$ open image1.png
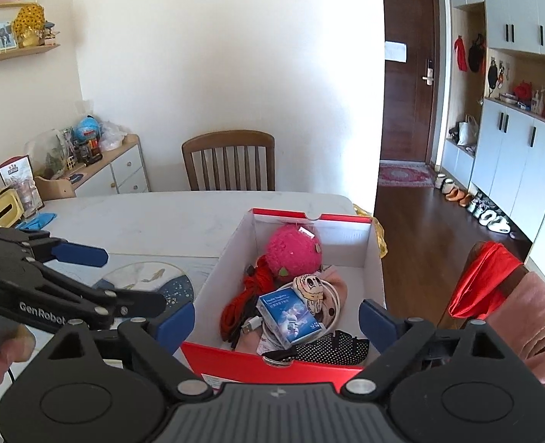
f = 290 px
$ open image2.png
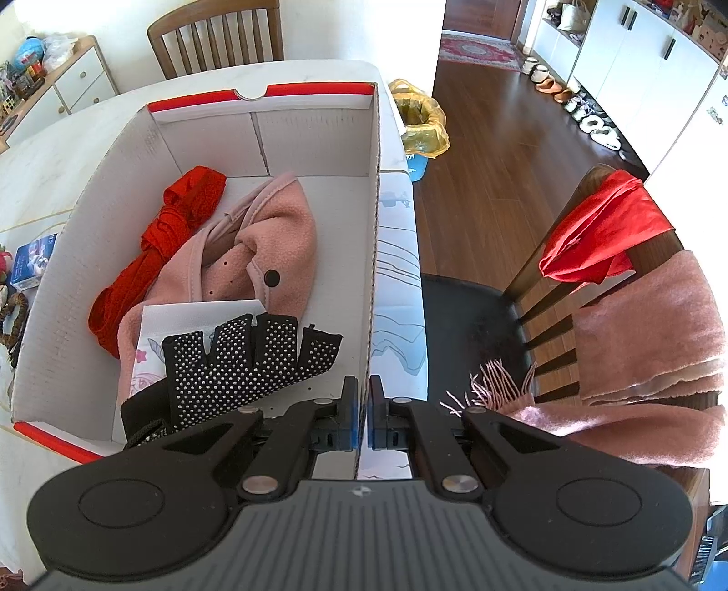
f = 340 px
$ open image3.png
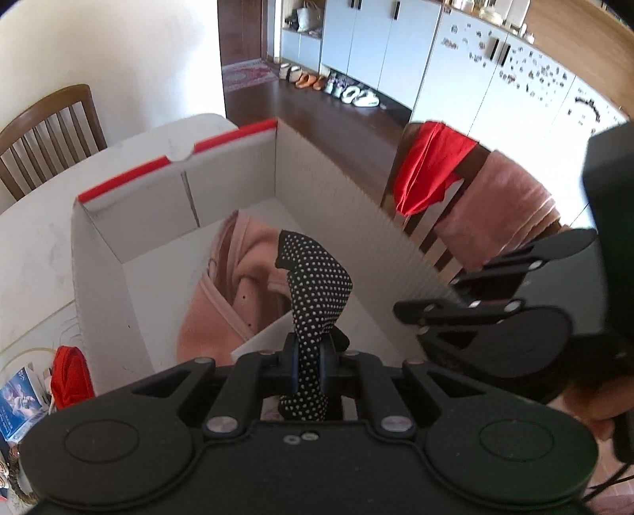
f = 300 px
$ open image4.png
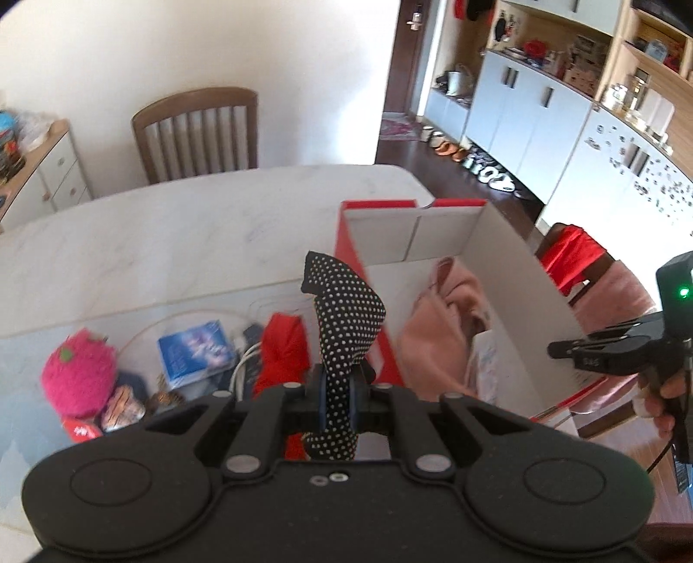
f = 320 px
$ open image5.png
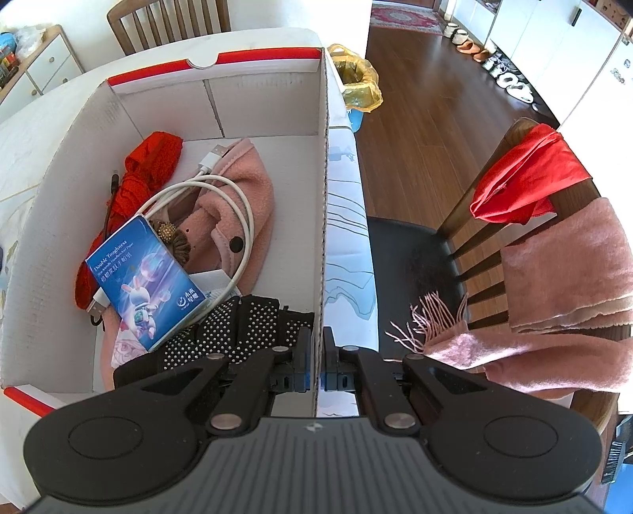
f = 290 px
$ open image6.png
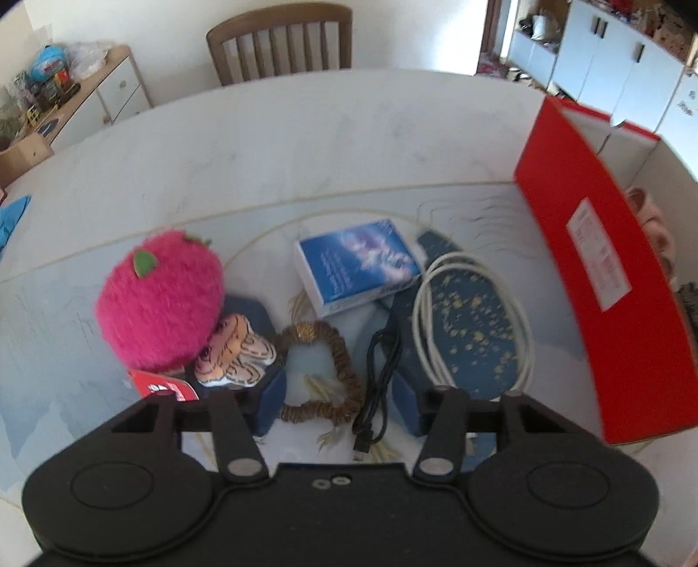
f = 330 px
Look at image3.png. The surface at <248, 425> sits 0.2 feet from the camera.
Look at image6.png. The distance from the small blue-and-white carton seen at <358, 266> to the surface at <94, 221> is 1.1 feet.
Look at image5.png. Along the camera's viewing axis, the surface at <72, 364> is 0.5 feet out.
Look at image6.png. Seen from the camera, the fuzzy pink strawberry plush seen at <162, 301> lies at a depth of 0.5 feet.
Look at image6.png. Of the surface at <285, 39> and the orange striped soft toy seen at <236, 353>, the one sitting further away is the surface at <285, 39>.
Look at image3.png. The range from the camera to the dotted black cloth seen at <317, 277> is 0.5 feet.
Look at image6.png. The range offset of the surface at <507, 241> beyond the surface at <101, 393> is 0.2 feet.
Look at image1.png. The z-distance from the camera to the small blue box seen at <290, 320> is 1.1 feet.
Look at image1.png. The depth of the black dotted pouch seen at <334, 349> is 1.0 feet.
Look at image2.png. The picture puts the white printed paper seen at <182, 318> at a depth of 0.6 feet.
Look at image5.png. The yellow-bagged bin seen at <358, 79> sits 3.4 feet from the camera.
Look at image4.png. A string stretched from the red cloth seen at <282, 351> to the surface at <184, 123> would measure 3.3 feet.
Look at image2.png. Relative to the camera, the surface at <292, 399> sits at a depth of 0.7 feet.
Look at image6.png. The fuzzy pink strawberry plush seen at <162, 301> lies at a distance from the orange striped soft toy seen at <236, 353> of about 0.2 feet.
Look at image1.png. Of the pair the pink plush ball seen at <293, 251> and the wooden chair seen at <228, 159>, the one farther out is the wooden chair.
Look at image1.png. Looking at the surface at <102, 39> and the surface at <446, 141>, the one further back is the surface at <446, 141>.
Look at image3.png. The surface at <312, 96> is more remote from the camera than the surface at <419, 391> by 6.2 feet.
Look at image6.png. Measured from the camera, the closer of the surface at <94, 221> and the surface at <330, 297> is the surface at <330, 297>.
